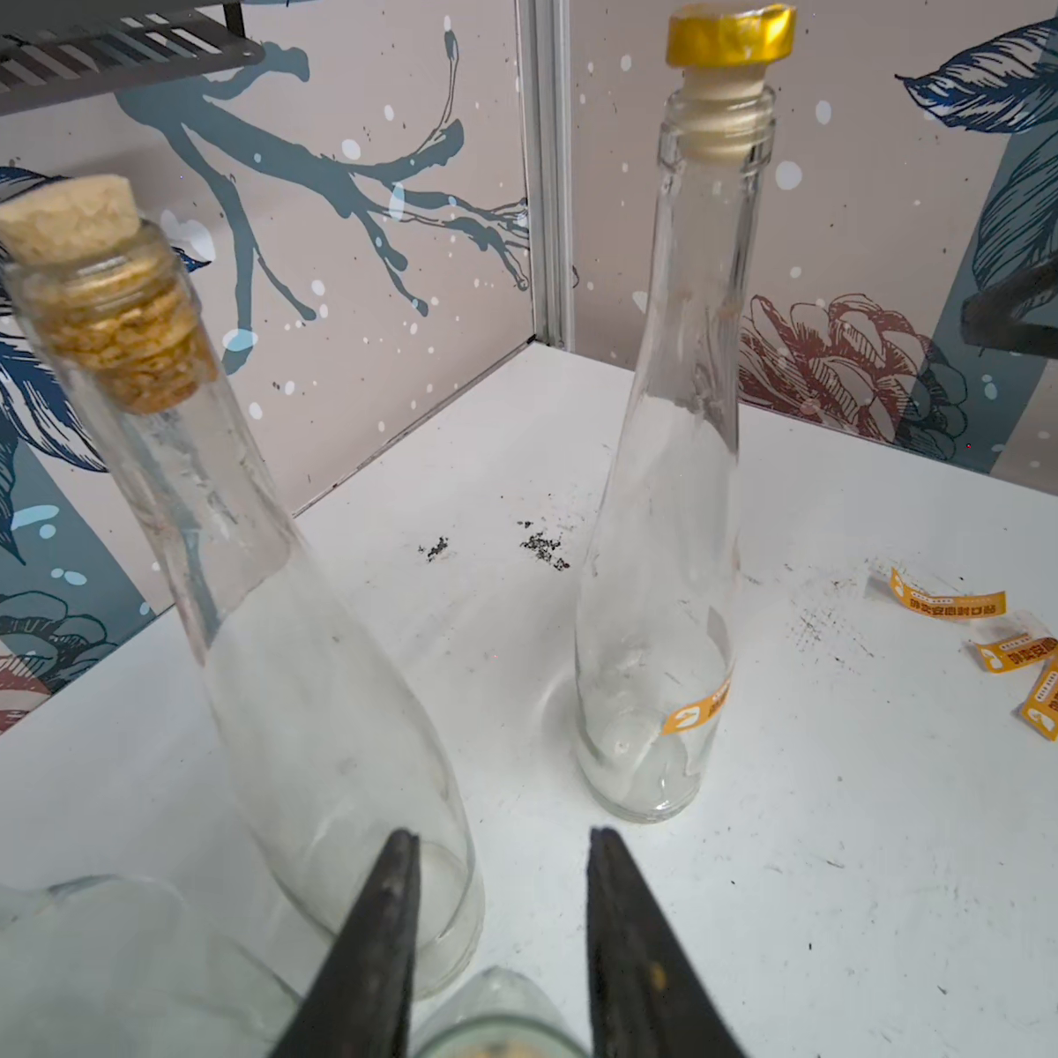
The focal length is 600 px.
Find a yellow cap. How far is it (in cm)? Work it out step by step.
Pixel: (719, 38)
Edge pixels: (669, 34), (792, 37)
Span in the image = √((792 - 669)² + (37 - 34)²) = 123 px
Actual span ≈ 2.8 cm
Distance = focal length · actual span / span in the image = 600 · 2.8 / 123 = 13.7 cm
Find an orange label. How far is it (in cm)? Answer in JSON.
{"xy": [955, 607], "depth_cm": 41.7}
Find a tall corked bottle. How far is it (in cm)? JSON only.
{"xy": [660, 570], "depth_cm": 22.6}
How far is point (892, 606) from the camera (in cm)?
43.0
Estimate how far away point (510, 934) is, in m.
0.305
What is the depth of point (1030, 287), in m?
0.210
